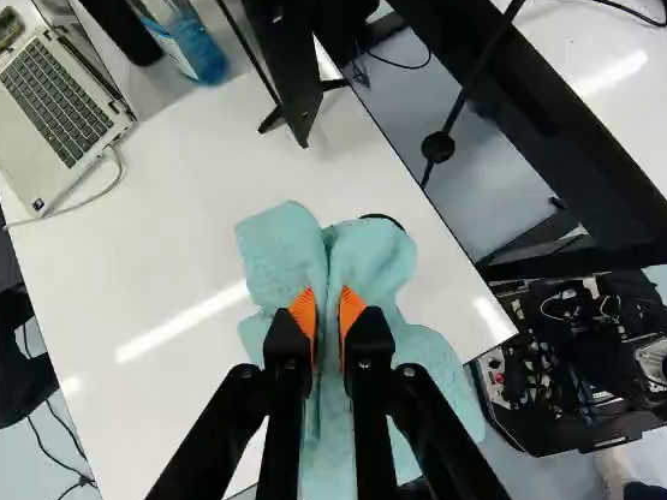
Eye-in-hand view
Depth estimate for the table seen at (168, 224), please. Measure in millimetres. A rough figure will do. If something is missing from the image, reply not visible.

426 millimeters

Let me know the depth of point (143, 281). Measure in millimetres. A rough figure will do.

414 millimeters

